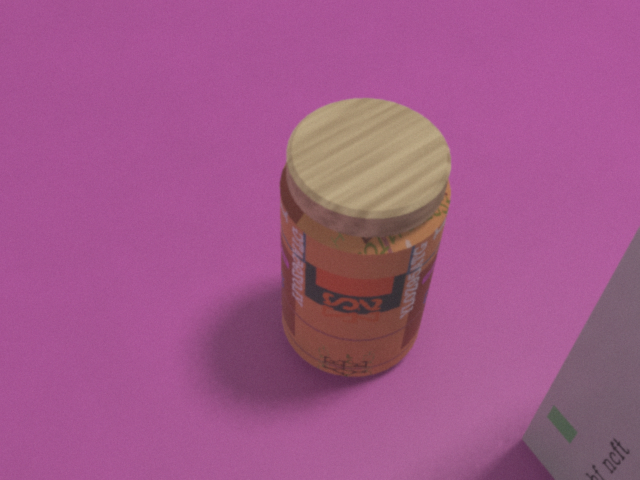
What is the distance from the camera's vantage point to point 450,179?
0.46 metres

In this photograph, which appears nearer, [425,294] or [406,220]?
[406,220]

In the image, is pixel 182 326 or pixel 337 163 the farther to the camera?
pixel 182 326

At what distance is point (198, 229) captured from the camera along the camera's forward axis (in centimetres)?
43.4

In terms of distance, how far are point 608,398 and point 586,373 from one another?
12mm

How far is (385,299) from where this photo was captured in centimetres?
32.5

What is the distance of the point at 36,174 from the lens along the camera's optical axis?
0.46m

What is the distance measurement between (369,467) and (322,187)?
0.14 m

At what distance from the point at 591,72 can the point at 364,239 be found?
11.77 inches

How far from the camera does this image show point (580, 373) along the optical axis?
11.84 inches

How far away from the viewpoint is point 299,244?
313 millimetres

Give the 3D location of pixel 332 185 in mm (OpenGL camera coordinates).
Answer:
(5, 20, -292)

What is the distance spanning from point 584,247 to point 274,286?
0.17 metres

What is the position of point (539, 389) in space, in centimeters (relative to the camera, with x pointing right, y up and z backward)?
(10.5, -7.2, -38.0)

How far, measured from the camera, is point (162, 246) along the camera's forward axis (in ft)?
1.40

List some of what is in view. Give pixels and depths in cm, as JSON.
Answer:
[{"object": "jar", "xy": [360, 232], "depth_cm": 29.2}]

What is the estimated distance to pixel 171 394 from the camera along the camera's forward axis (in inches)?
14.68
